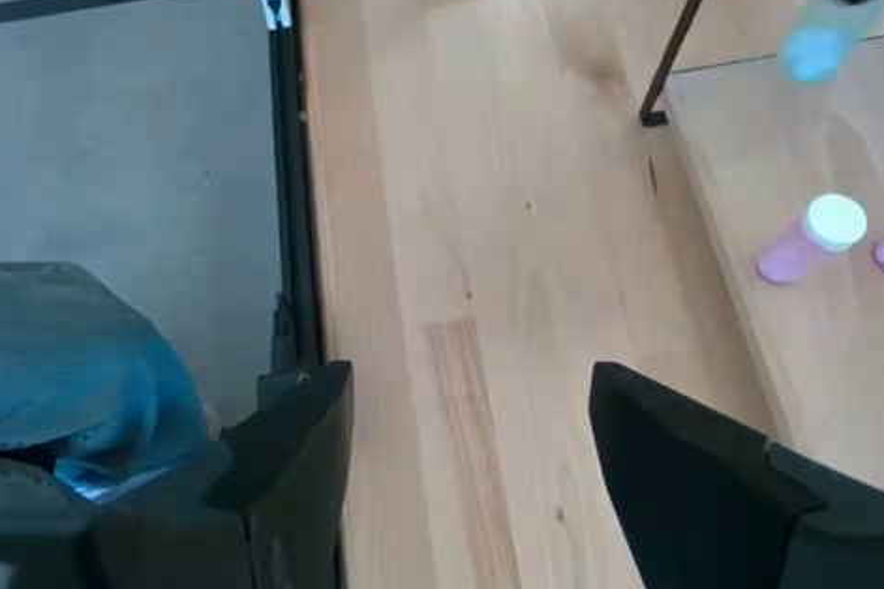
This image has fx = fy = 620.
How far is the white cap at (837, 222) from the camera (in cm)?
29.0
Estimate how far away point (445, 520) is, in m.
0.358
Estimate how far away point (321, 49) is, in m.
0.481
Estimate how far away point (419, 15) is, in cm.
48.4
